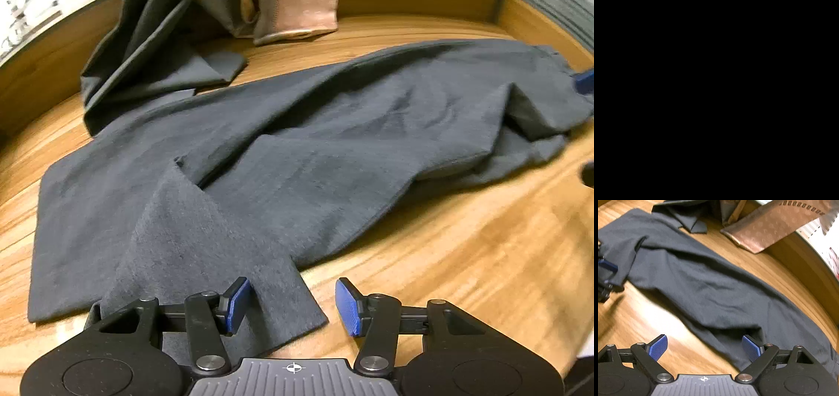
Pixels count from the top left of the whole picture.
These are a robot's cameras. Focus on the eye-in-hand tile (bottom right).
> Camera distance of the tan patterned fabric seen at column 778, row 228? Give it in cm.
About 38.5 cm
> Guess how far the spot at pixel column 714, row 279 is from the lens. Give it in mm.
About 324 mm
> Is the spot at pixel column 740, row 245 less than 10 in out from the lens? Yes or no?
No
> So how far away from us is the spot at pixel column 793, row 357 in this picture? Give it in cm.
About 7.5 cm
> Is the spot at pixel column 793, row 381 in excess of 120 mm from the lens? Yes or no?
No
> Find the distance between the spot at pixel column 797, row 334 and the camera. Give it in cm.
About 33.2 cm
